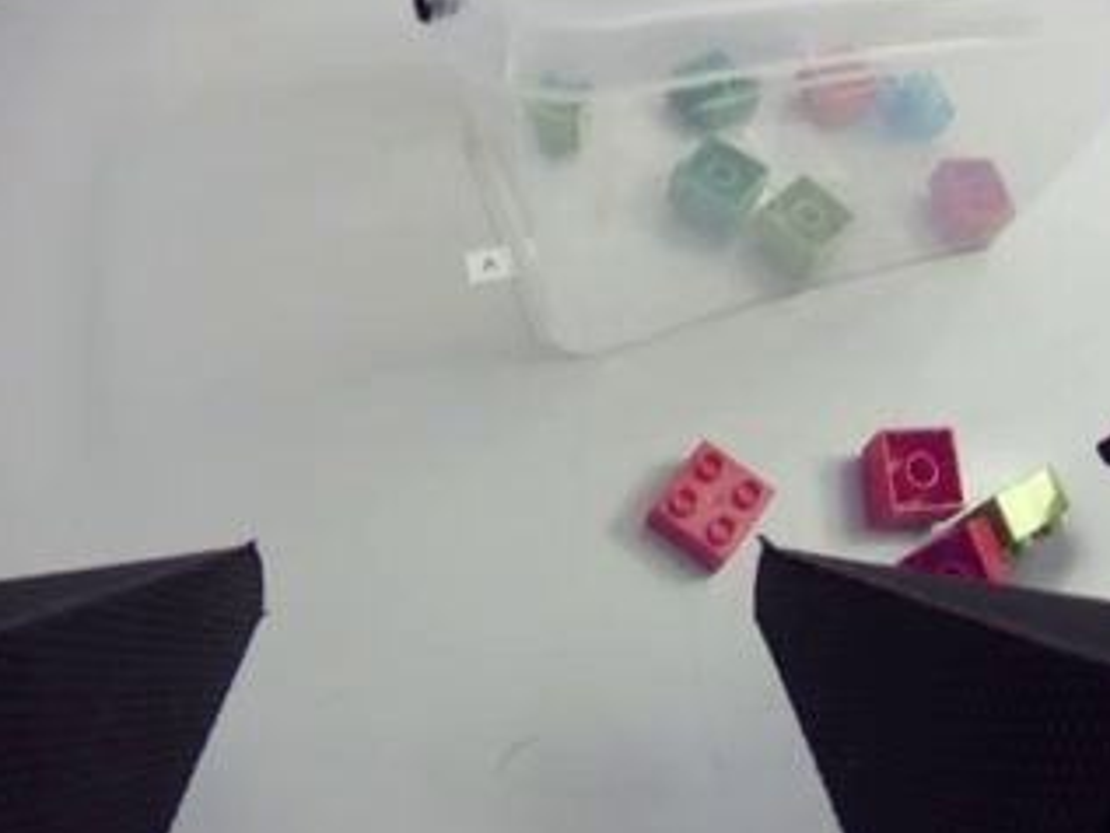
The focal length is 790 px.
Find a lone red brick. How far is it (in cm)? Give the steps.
Pixel: (712, 502)
Opposite edges: (674, 551), (739, 464)
Apparent size = √((739 - 674)² + (551 - 464)²) = 109 px
Physical size ≈ 3.7 cm
Distance = focal length × physical size / apparent size = 790 × 3.7 / 109 = 26.8 cm
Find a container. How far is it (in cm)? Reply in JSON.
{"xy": [576, 281], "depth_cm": 25.0}
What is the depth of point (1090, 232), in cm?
32.6
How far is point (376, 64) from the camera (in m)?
0.391
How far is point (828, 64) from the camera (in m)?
0.152
